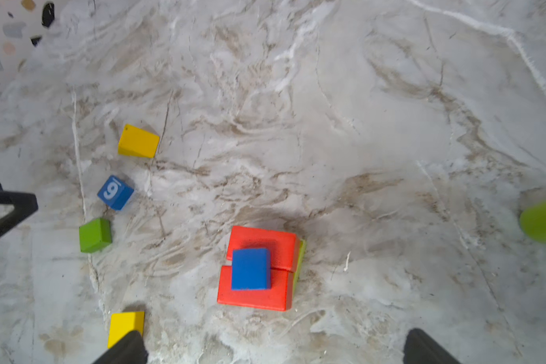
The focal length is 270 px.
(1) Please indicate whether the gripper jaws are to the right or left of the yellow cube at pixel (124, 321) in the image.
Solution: right
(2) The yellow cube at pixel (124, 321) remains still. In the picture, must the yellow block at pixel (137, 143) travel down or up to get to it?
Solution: down
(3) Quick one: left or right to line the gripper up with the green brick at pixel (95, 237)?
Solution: left
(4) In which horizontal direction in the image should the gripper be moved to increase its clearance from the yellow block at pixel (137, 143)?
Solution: right
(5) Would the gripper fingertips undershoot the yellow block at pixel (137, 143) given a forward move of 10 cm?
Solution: Yes.
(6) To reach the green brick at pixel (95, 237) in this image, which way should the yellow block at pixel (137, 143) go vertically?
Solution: down
